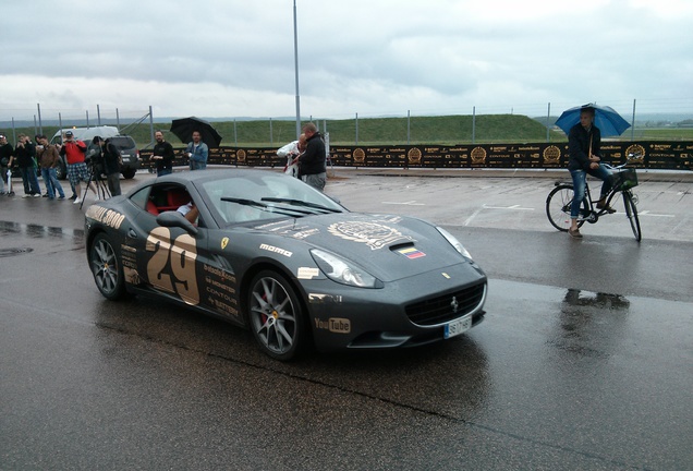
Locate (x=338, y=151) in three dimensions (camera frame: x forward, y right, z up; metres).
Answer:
(28.14, -0.37, 3.78)

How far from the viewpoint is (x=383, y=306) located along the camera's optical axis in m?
4.06

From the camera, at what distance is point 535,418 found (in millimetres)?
3588

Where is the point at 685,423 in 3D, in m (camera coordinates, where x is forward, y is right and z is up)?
(3.48, 1.88, -1.04)

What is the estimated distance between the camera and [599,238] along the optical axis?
9281mm

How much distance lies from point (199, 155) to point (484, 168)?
13.7m

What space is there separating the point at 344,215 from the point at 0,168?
17.9 meters

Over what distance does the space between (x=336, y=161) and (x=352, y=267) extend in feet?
79.6

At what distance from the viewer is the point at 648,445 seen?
324 cm

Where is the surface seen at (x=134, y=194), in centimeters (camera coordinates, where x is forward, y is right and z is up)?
(627, -212, 41)

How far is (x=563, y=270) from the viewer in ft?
23.9

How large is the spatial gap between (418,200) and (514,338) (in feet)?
34.7

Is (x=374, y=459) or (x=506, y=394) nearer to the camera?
(x=374, y=459)

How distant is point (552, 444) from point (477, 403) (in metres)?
0.60

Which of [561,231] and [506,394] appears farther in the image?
[561,231]

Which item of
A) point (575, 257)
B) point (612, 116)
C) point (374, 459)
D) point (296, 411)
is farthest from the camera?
point (612, 116)

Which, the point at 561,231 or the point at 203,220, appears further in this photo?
the point at 561,231

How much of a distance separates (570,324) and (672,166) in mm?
17575

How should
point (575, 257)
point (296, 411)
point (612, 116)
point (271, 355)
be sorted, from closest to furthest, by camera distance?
point (296, 411)
point (271, 355)
point (575, 257)
point (612, 116)

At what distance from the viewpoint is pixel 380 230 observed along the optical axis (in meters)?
4.93

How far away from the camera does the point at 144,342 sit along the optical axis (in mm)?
5070

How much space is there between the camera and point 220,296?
4934 mm

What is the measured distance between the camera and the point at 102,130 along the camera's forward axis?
1027 inches
